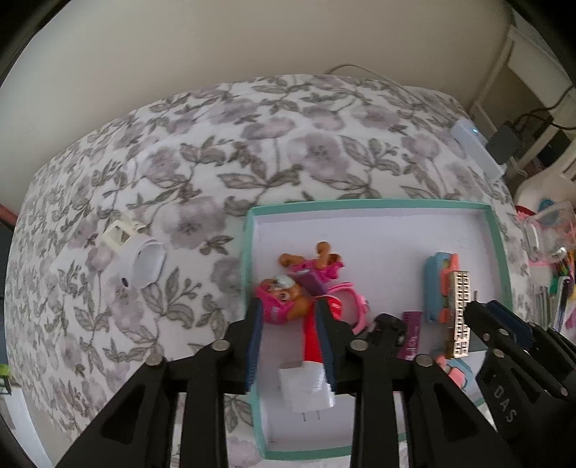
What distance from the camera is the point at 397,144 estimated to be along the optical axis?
24.9cm

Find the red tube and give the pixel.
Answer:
(311,338)

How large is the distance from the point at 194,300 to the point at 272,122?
0.795 ft

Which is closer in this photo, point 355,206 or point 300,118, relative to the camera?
point 355,206

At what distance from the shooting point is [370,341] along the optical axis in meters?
0.158

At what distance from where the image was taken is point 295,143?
0.246m

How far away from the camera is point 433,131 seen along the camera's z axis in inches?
10.23

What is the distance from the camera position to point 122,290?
208mm

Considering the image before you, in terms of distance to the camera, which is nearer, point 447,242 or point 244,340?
point 244,340

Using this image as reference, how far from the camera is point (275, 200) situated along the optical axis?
8.72 inches

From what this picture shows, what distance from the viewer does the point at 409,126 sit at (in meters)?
0.261

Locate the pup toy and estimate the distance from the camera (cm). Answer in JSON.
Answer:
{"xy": [284, 295], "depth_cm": 16.5}

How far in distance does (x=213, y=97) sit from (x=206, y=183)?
192 millimetres

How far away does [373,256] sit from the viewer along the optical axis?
20.4 cm

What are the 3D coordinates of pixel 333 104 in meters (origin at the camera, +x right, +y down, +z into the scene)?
(0.069, -0.213, 0.276)

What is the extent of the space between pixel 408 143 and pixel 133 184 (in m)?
0.385

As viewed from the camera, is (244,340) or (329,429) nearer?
(244,340)

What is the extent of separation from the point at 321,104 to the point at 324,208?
192mm

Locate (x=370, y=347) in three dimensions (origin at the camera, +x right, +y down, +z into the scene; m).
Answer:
(0.032, 0.039, 0.075)
